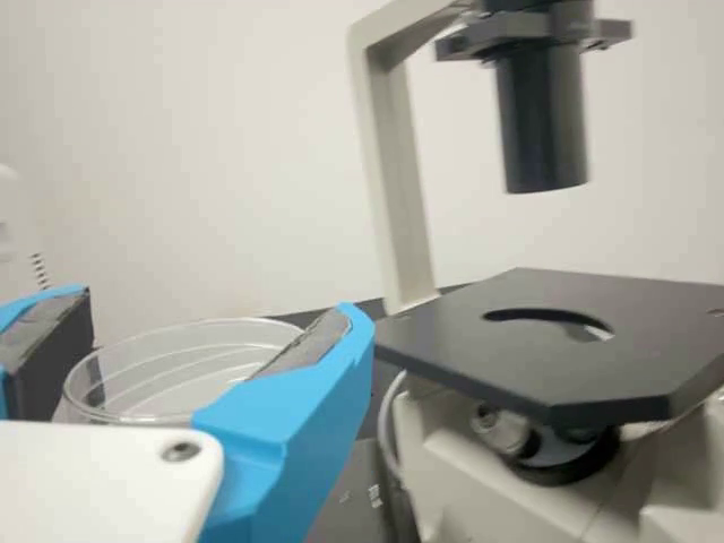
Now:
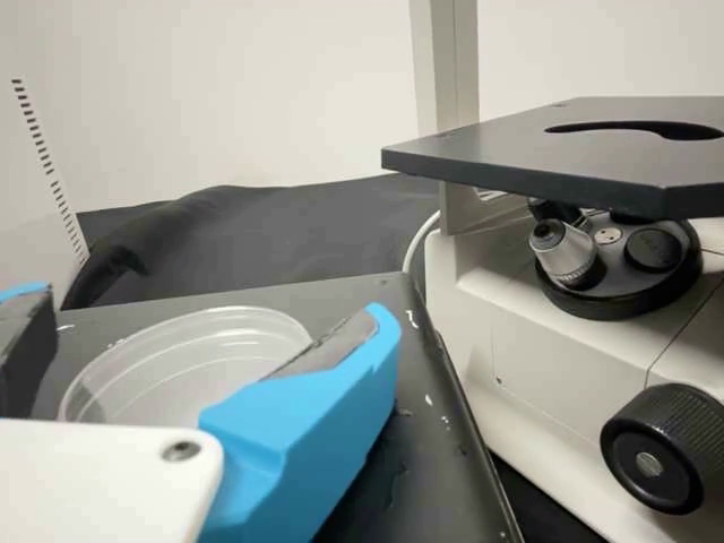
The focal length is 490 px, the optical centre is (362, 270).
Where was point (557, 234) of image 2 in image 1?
[494, 415]
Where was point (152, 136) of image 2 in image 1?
[152, 272]
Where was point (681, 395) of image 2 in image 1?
out of view
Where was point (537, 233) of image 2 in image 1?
[480, 413]
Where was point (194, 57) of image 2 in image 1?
[194, 202]
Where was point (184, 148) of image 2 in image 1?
[182, 281]
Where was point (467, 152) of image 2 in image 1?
[417, 343]
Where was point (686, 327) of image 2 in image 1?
[610, 495]
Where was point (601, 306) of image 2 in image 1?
[540, 473]
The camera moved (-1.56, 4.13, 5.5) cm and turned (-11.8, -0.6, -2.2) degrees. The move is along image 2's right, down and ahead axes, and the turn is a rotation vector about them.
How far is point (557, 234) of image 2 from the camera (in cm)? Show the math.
Same point in image 1: (494, 415)
Lens distortion: small
Without the rotation = (494, 415) rotated by (11.8, 0.6, 2.2) degrees = (491, 315)
Parallax in y = 315 - 234 = 81 px
Pixels from centre = 315 - 270 = 45 px
Depth = (focal length * move down - pixels from centre * move ahead) / parallax = (490 * 4.13 - 45 * 5.5) / 81 = (2023.7 - 247.5) / 81 = 1776.2 / 81 = 21.9 cm
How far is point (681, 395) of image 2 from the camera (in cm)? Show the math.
Same point in image 1: out of view, so can't triangulate
Depth by eye ≈ 20.0 cm
